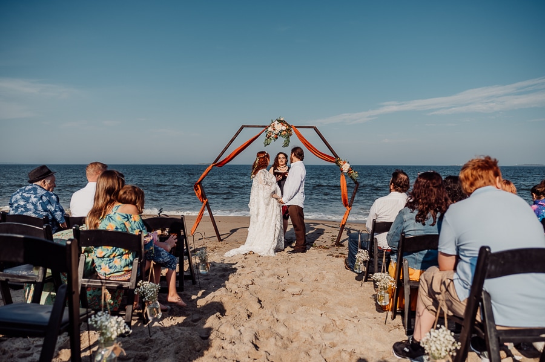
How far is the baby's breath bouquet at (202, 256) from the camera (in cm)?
518.4
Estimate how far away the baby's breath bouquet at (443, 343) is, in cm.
223.4
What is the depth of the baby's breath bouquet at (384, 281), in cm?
383.8
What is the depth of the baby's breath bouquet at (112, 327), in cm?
233.4
